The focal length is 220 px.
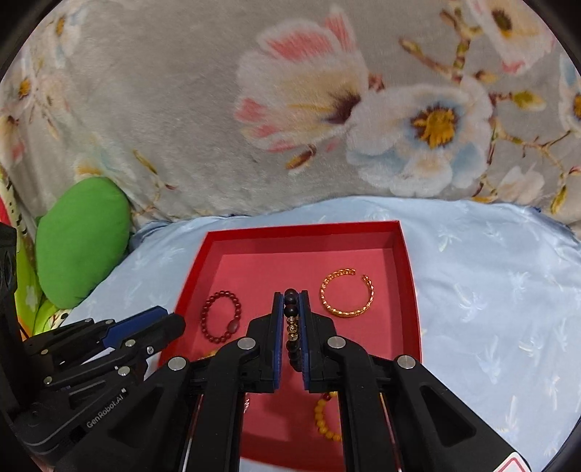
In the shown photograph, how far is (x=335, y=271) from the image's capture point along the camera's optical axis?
0.853 ft

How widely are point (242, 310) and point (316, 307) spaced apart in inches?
3.42

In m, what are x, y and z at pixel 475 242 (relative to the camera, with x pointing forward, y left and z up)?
(0.222, -0.240, 0.002)

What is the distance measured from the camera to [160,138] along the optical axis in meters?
0.294

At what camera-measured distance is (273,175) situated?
34.2 cm

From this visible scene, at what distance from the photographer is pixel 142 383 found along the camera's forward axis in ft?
0.167

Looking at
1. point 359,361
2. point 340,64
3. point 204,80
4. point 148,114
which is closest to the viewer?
point 359,361

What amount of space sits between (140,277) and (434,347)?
1.469ft

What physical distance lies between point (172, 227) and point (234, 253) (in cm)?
21.0

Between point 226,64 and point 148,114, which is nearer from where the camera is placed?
point 226,64

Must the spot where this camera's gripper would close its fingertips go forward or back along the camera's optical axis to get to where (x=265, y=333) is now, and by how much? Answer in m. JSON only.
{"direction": "back", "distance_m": 0.043}

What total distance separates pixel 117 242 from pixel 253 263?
374mm

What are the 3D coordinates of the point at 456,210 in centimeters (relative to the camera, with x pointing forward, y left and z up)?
(27.6, -25.2, 5.2)

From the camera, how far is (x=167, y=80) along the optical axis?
0.209 meters

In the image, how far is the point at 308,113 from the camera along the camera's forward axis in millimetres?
247

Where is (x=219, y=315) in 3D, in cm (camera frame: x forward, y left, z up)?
(25.4, 8.7, -8.6)

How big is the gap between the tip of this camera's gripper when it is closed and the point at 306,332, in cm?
4.3

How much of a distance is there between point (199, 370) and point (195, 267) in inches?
8.14

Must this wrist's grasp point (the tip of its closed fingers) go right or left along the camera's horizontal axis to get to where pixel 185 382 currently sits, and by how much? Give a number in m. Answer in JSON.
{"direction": "left", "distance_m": 0.036}

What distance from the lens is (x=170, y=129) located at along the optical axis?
27.9 centimetres

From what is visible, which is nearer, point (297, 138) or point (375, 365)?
point (375, 365)

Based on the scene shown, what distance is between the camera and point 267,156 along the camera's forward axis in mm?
313

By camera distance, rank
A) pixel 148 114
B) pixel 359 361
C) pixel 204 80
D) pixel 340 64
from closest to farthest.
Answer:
pixel 359 361 < pixel 340 64 < pixel 204 80 < pixel 148 114

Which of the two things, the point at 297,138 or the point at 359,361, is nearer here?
the point at 359,361

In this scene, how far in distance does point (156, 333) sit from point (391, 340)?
0.204m

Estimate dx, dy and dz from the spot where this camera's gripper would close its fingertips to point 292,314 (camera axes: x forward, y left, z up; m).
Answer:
(-0.020, 0.001, 0.001)

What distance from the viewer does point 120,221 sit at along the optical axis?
42.2 cm
